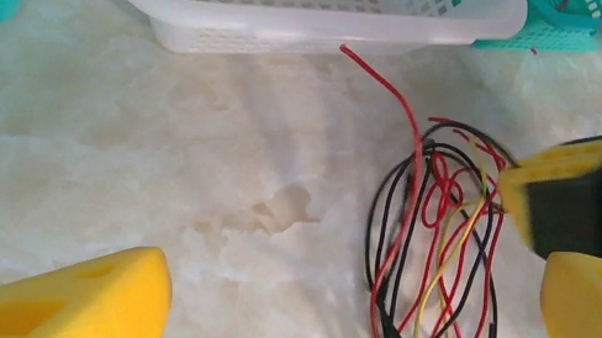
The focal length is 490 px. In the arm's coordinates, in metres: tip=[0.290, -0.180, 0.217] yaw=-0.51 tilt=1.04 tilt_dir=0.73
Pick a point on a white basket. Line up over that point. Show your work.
White basket: pixel (336, 26)
Going straight down, the gripper lands at: (164, 326)
Gap right in the image ≈ 0.040 m
Gap up in the image ≈ 0.136 m
Image right, in the arm's axes = (cos(yaw), sin(yaw)) = (cos(-0.51), sin(-0.51)) = (0.873, -0.488)
Image up, in the arm's axes = (-sin(yaw), cos(yaw)) = (0.488, 0.873)
Move = gap right × image right + gap up × image up = 0.040 × (0.873, -0.488) + 0.136 × (0.488, 0.873) = (0.101, 0.099) m
New position = tip + move = (0.290, -0.180) + (0.101, 0.099) = (0.391, -0.081) m
Length of the move = √(0.101² + 0.099²) = 0.141 m
Lined up before the move (within 0.02 m)? 0.141 ≥ 0.02, so no
